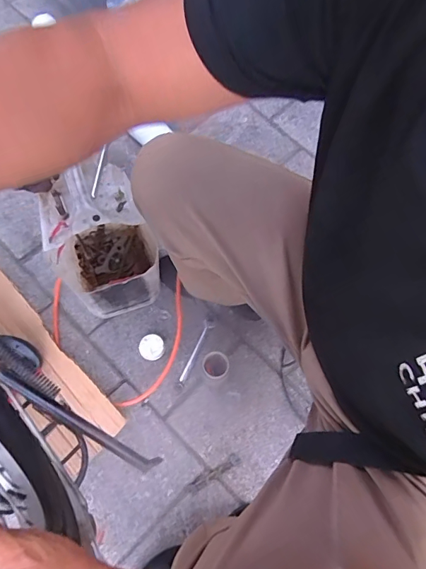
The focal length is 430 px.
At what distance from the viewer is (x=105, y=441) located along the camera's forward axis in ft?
1.16

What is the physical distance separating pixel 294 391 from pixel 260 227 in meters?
0.52

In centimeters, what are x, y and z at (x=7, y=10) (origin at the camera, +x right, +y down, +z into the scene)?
(-62.2, -82.7, 127.6)

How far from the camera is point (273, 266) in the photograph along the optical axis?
546mm

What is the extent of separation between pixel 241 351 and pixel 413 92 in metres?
0.78

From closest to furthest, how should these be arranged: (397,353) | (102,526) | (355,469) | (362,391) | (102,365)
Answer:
(397,353) < (362,391) < (355,469) < (102,526) < (102,365)

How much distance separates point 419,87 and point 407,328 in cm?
14.7

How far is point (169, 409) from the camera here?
90.8 centimetres

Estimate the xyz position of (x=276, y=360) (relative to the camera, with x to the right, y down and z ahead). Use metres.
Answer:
(0.143, 0.170, 0.957)

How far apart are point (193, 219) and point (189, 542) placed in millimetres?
539

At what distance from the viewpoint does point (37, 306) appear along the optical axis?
0.99m

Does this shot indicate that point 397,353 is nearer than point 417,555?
Yes

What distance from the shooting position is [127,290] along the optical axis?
862mm

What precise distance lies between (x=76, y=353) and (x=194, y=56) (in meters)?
0.79

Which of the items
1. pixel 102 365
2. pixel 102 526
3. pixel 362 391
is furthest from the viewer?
pixel 102 365

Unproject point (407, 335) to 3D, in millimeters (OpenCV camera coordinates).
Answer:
(130, 34, 283)

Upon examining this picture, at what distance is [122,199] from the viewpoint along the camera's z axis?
76.6 cm

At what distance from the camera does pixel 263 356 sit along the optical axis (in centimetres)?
96.2

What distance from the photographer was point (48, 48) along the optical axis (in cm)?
26.9

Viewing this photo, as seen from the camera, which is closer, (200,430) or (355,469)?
(355,469)

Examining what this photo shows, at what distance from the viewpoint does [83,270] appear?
98.4cm

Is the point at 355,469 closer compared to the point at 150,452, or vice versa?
the point at 355,469

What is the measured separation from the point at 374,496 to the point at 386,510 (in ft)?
0.05
